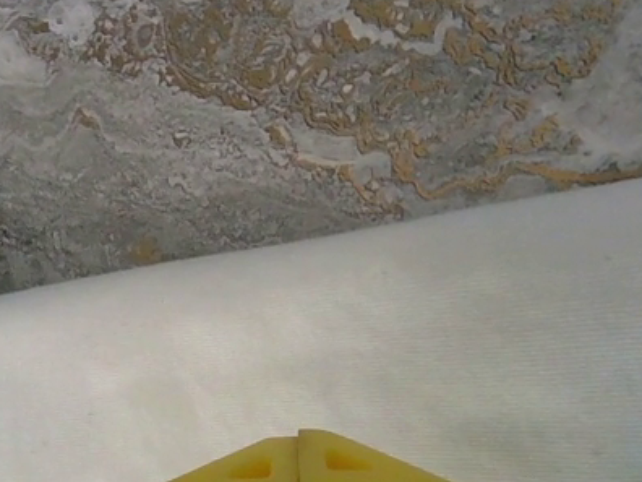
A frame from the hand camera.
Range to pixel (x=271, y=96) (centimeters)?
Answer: Around 13.8 cm.
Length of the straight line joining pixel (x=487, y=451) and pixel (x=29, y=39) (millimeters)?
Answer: I get 154 mm.
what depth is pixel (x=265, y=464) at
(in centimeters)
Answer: Somewhere near 8.2 cm.
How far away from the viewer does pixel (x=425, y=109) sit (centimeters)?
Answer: 12.4 cm from the camera.
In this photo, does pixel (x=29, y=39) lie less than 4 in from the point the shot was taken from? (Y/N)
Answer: N
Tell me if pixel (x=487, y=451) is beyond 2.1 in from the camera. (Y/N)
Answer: Y
